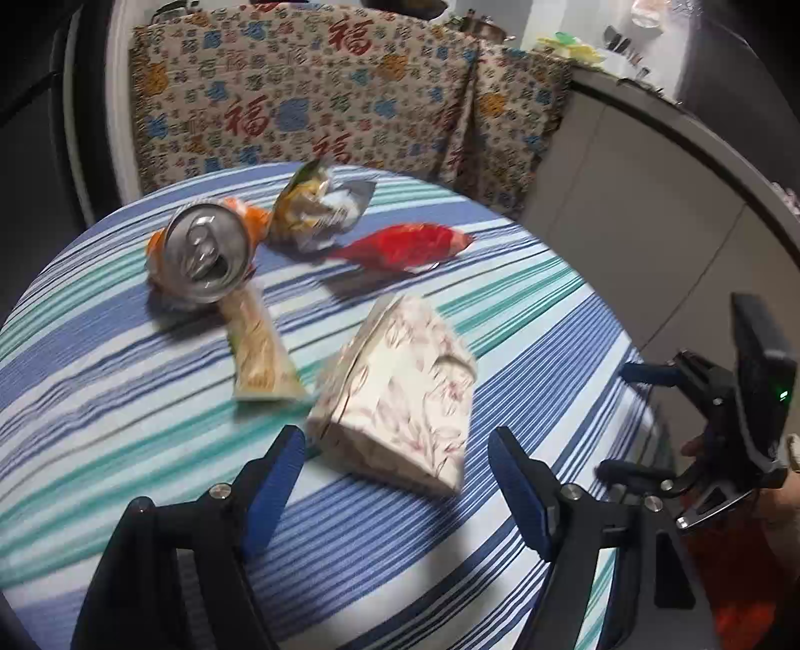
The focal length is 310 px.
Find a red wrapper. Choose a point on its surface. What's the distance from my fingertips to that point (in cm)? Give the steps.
Where the fingertips would meet: pixel (395, 420), depth ~ 13.1 cm
Red wrapper: pixel (405, 248), depth ~ 22.4 cm
Forward = object depth - fingertip depth = 22.4 - 13.1 = 9.3 cm
Right of the fingertips ~ 0.8 cm
Down from the fingertips ~ -10.5 cm
Total distance = sqrt(forward**2 + right**2 + down**2) = sqrt(9.3**2 + 0.8**2 + (-10.5)**2) = 14.0 cm
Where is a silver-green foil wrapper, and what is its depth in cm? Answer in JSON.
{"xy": [320, 210], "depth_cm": 21.0}
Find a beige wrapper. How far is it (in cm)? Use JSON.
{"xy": [258, 350], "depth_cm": 15.3}
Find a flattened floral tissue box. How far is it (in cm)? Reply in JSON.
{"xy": [400, 395], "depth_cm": 12.6}
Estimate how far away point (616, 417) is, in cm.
18.4
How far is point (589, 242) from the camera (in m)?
0.687
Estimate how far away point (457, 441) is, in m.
0.132
